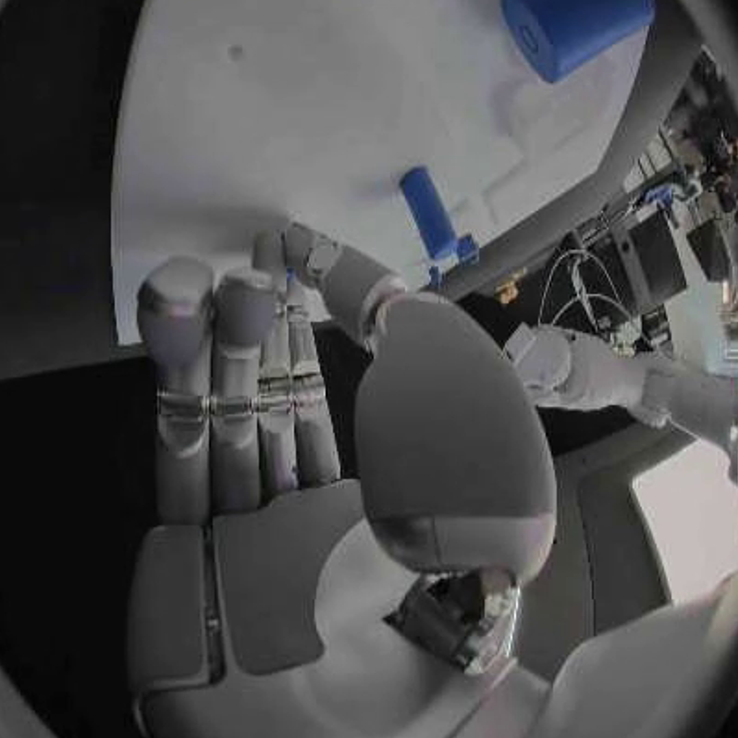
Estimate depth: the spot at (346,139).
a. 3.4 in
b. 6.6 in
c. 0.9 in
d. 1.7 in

a.

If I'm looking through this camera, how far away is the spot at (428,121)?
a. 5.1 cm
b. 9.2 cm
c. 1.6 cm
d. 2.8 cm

b.

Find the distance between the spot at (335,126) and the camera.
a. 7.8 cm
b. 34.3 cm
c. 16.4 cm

a.

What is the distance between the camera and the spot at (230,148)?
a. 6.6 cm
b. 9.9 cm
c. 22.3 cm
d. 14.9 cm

a.

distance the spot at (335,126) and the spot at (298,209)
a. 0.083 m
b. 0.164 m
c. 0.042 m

c.

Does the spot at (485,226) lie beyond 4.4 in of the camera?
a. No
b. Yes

b.

